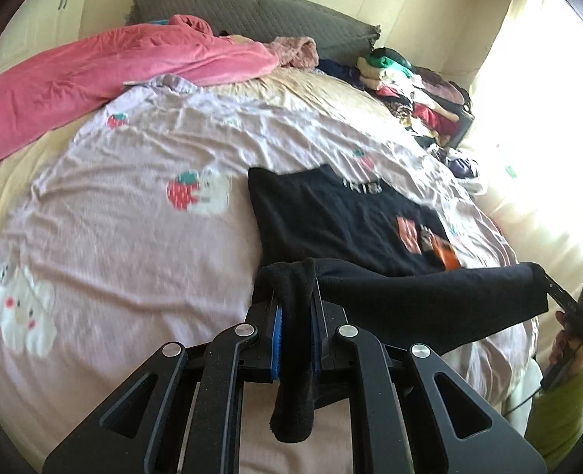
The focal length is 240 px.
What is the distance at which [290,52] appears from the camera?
47.82 inches

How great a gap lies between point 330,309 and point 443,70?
9.708 ft

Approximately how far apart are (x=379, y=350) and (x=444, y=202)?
59.7 centimetres

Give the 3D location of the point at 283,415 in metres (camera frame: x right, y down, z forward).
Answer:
(-0.005, 0.092, 0.096)

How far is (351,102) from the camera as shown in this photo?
1029mm

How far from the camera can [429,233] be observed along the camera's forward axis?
372 mm

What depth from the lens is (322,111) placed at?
73.9cm

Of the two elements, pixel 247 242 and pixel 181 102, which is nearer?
pixel 247 242

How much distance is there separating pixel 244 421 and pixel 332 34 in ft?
7.351

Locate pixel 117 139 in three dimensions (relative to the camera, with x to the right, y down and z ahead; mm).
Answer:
(-327, -179, 321)

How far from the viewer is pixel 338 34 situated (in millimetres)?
1395

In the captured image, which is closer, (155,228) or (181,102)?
(155,228)

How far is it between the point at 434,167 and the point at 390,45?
6.475 ft

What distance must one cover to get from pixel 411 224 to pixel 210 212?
0.330 m

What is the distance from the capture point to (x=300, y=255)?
0.814ft

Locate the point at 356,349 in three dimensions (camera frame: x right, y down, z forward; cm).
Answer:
(2.0, 3.6, 6.7)

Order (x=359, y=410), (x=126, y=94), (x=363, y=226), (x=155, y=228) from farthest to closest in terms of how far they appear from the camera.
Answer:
(x=126, y=94) > (x=363, y=226) > (x=155, y=228) > (x=359, y=410)

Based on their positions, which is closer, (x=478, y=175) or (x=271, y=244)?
(x=271, y=244)

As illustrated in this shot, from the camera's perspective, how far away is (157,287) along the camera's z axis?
198 mm

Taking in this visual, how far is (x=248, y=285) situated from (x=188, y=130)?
32.8 cm

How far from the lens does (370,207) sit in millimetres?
377

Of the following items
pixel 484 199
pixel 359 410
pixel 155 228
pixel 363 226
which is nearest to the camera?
pixel 359 410

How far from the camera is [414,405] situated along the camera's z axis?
48 mm
